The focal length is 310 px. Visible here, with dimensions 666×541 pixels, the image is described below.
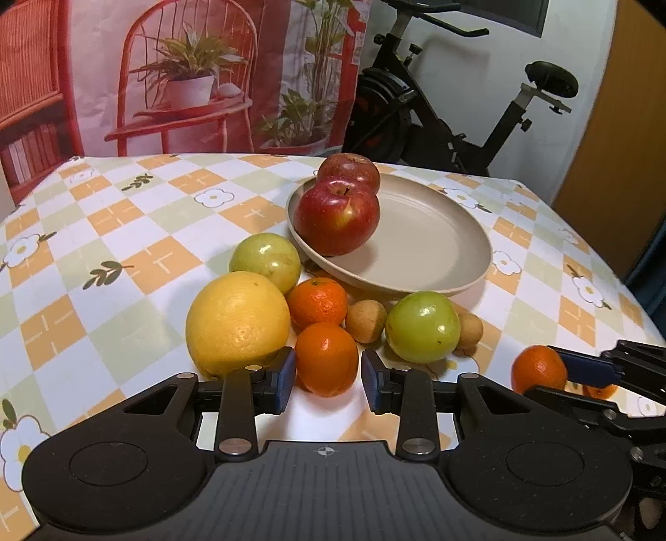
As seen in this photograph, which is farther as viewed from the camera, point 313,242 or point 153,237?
point 153,237

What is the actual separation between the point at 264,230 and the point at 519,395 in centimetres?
24.5

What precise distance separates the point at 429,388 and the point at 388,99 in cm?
129.6

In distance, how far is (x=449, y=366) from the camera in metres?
0.195

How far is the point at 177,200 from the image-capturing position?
0.299 metres

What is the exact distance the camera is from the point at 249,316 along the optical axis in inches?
5.56

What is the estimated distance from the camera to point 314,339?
161mm

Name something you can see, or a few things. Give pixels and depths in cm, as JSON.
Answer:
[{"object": "large yellow citrus", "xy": [237, 323], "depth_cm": 13.8}]

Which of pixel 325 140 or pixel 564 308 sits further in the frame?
pixel 325 140

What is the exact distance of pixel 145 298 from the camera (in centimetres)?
20.1

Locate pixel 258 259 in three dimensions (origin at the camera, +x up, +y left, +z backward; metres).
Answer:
(0.014, 0.042, -0.189)

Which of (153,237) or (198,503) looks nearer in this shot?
(198,503)

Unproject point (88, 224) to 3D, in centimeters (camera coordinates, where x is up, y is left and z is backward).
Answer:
(5.9, 24.9, -25.2)

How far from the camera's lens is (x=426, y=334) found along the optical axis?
0.170 meters

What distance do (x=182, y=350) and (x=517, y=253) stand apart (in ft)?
1.141

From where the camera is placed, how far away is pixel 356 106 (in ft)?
3.975

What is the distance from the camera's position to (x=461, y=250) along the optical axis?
0.943 ft

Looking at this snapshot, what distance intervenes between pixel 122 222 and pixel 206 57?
0.640 metres
